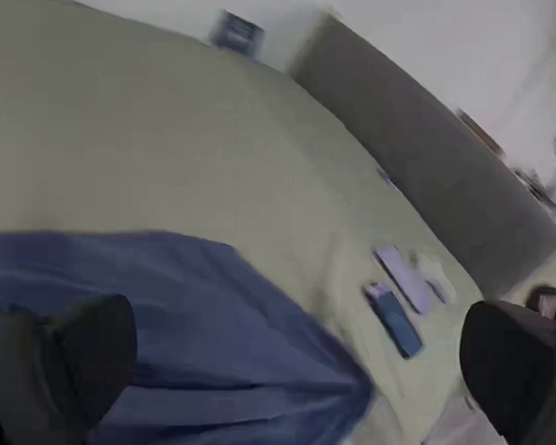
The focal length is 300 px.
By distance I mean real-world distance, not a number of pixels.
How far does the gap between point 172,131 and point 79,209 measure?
24.0cm

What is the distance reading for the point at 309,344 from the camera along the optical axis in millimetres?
374

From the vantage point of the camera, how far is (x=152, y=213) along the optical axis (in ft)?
1.193

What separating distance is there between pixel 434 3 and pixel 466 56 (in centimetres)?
78.5

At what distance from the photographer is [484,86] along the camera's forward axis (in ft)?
6.423

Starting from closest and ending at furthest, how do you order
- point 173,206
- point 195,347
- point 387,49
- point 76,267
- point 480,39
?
point 76,267 < point 195,347 < point 173,206 < point 387,49 < point 480,39

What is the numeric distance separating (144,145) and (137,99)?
123 millimetres

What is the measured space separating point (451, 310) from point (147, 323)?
2.109 feet

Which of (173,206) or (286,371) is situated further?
(173,206)

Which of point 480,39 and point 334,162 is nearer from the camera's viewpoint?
point 334,162

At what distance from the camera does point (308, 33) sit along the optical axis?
1.078 meters

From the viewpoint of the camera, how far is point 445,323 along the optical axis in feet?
1.891

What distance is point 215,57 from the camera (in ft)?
2.706

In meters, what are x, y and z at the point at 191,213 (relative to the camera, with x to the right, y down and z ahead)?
(-0.120, -0.009, 0.404)

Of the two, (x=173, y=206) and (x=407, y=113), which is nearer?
(x=173, y=206)

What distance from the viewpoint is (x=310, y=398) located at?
324 millimetres

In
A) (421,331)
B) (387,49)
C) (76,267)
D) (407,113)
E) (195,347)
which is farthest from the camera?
(387,49)

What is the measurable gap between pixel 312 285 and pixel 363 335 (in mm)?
117

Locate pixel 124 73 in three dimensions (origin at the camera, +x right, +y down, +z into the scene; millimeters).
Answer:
(-316, -282, 499)

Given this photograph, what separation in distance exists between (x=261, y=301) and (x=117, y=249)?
0.183m

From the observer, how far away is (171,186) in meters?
0.410

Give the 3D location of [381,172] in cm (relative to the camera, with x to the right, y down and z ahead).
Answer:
(31.4, -14.6, 85.9)

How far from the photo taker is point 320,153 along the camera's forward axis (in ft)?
2.452
